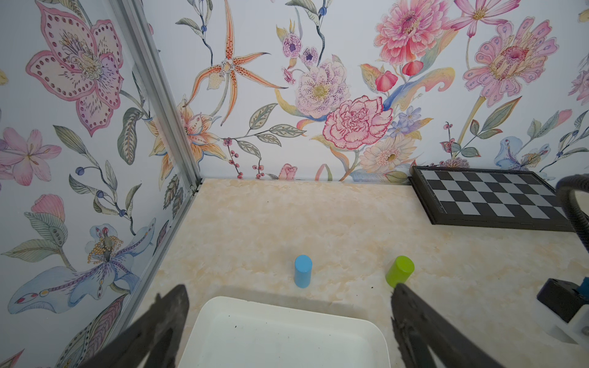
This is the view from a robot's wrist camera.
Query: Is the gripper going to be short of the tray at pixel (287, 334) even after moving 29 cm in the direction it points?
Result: No
